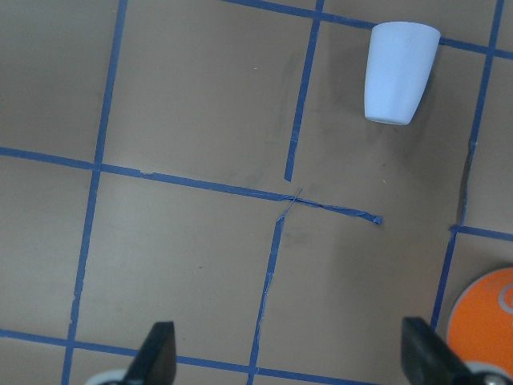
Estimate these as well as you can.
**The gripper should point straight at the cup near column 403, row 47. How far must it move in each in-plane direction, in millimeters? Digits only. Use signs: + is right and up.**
[151, 196]

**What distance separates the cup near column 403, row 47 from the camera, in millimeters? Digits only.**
423

